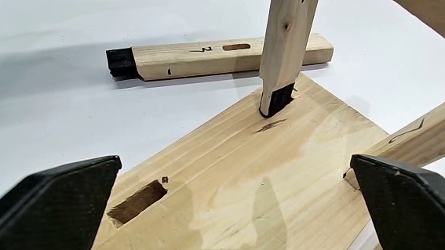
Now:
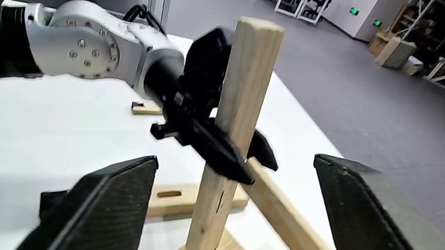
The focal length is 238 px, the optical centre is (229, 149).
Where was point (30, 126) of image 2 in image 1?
[82, 4]
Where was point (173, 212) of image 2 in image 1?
[242, 69]
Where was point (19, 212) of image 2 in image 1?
[89, 74]
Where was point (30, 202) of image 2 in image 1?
[97, 66]
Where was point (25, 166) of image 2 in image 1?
[86, 37]
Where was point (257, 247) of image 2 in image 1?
[345, 100]
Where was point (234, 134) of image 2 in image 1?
out of view
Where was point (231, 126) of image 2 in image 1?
out of view
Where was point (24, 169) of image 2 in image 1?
[86, 40]
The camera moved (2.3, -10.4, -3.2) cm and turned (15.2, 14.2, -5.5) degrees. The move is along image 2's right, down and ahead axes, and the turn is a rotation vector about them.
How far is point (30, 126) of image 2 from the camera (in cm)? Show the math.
Match in image 1: (82, 4)
Lens distortion: small
Without the rotation = (82, 4) rotated by (-15.2, -14.2, 5.5) degrees = (27, 46)
Parallax in y = 46 - 126 = -80 px
Pixels from centre = 46 - 149 = -103 px
Depth = (focal length * move down - pixels from centre * move ahead) / parallax = (238 * (-10.4) - (-103) * (-3.2)) / (-80) = (-2475.2 - 329.6) / (-80) = -2804.8 / (-80) = 35.1 cm
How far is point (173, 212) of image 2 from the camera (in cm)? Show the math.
Match in image 1: (242, 69)
Lens distortion: small
Without the rotation = (242, 69) rotated by (-15.2, -14.2, 5.5) degrees = (187, 133)
Parallax in y = 133 - 212 = -79 px
Pixels from centre = 133 - 149 = -16 px
Depth = (focal length * move down - pixels from centre * move ahead) / parallax = (238 * (-10.4) - (-16) * (-3.2)) / (-79) = (-2475.2 - 51.2) / (-79) = -2526.4 / (-79) = 32.0 cm
